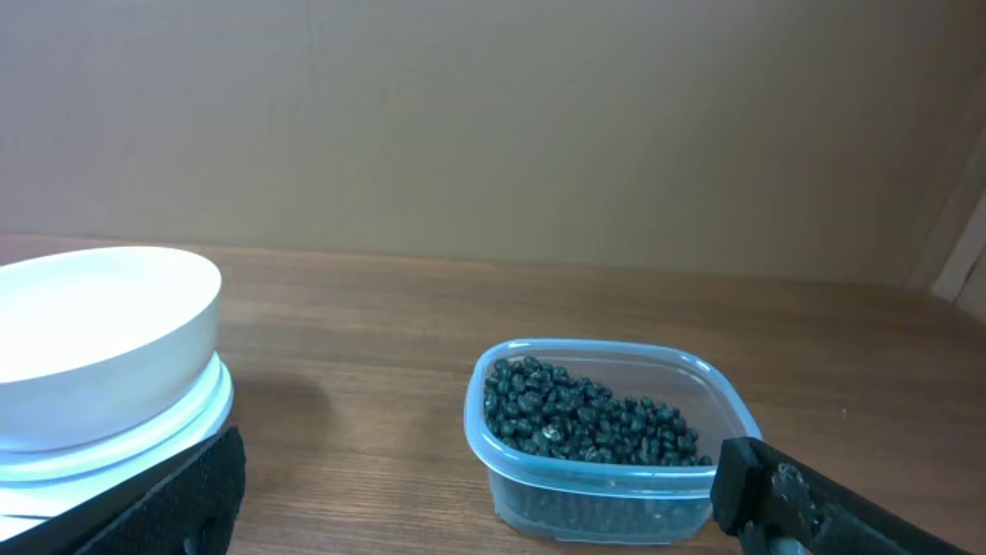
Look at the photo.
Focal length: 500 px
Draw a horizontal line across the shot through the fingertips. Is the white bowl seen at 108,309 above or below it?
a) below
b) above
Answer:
b
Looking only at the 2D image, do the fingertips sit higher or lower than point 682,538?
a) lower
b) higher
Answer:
b
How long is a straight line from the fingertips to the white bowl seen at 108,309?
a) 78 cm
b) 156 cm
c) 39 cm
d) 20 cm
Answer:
c
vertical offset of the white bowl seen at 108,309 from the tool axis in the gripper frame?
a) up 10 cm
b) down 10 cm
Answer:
b
